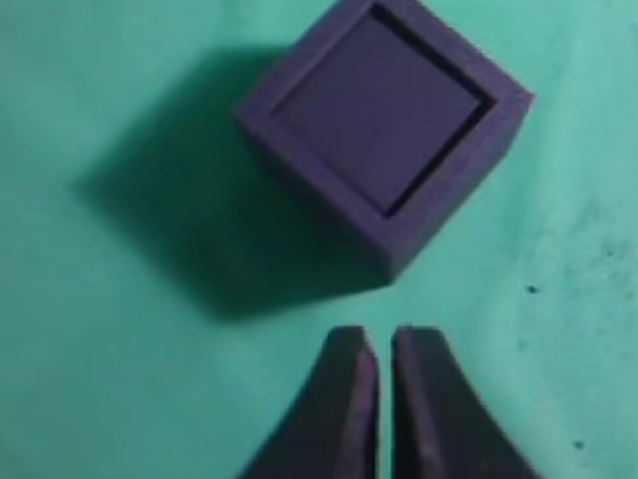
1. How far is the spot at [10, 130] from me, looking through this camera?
About 0.45 m.
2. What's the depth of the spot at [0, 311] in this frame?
It's 0.44 m away.
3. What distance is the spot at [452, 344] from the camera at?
Looks like 0.42 m.
